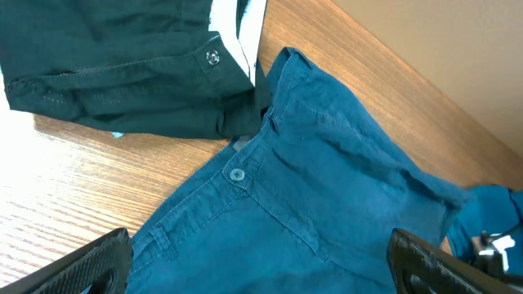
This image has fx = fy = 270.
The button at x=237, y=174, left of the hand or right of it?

left

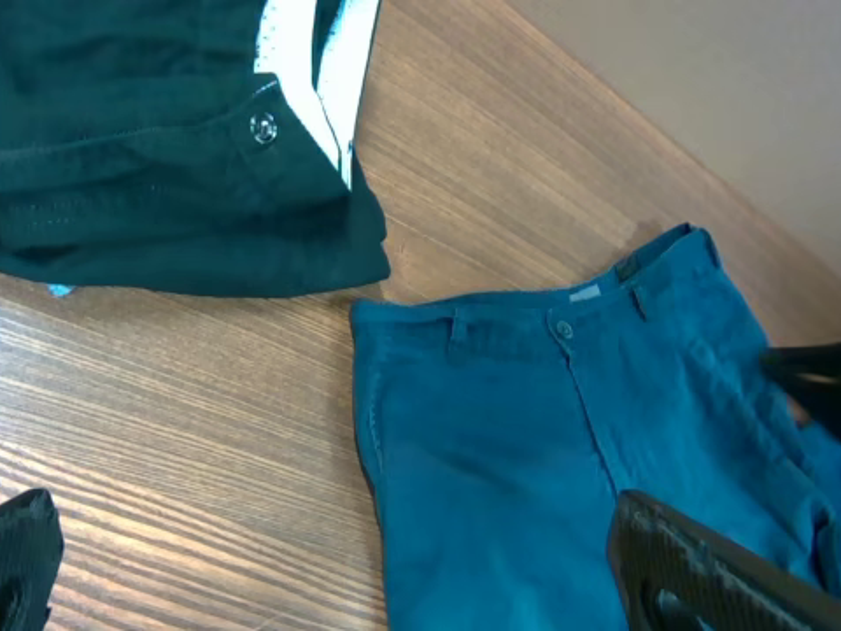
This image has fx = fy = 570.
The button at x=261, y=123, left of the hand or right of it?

left

